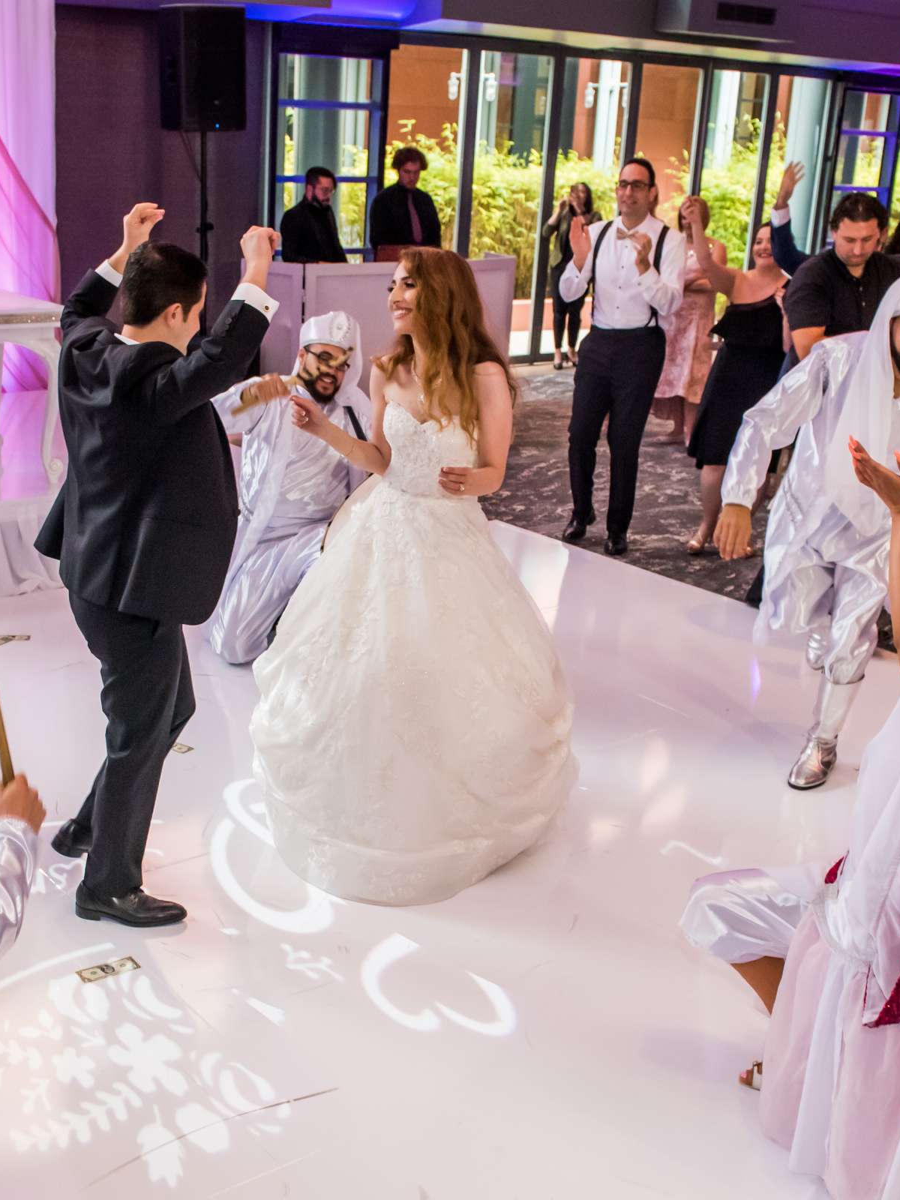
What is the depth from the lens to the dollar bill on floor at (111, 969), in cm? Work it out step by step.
Edges: (78, 978), (137, 961)
Real size across the view ≈ 12.8 cm
Size in pixels = √((137 - 78)² + (978 - 961)²) = 61 px
Focal length ≈ 1340 px
Distance = focal length · real size / size in pixels = 1340 · 12.8 / 61 = 281.2 cm
